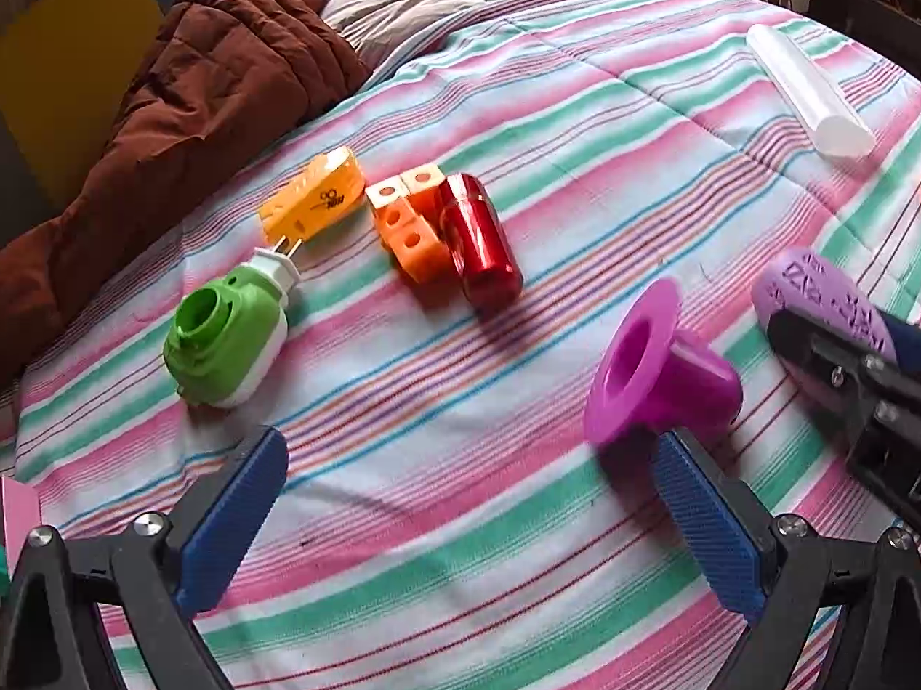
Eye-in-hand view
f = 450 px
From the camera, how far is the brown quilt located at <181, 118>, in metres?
0.285 m

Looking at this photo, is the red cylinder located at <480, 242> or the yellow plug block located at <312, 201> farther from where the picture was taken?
The yellow plug block

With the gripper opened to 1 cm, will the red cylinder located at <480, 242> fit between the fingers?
No

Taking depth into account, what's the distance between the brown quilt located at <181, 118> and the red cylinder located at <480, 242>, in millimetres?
284 mm

